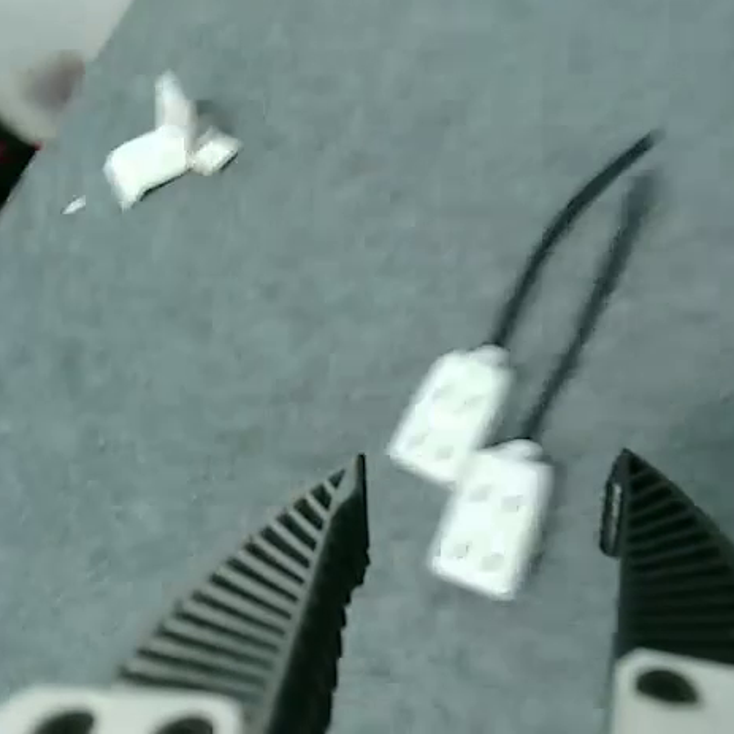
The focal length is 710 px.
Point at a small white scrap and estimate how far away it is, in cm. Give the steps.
Pixel: (162, 151)
Opposite edges: (114, 197), (197, 116)
Apparent span = √((197 - 114)² + (197 - 116)²) = 116 px
Real span ≈ 6.1 cm
Distance from the camera = focal length × real span / apparent span = 710 × 6.1 / 116 = 37.3 cm
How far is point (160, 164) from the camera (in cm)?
36.6
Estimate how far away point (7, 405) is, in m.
0.348
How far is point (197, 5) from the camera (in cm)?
41.5
